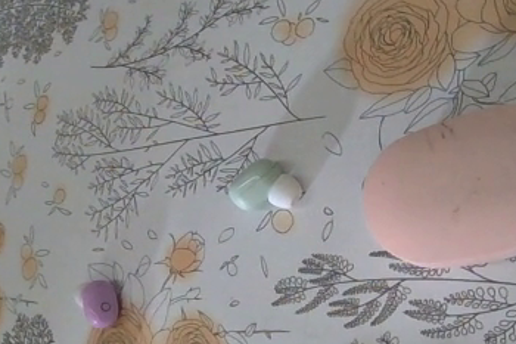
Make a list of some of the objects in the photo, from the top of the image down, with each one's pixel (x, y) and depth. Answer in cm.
green glossy bead: [249, 191]; 21.6 cm
small white bead: [286, 191]; 21.2 cm
purple glossy bead: [99, 300]; 25.5 cm

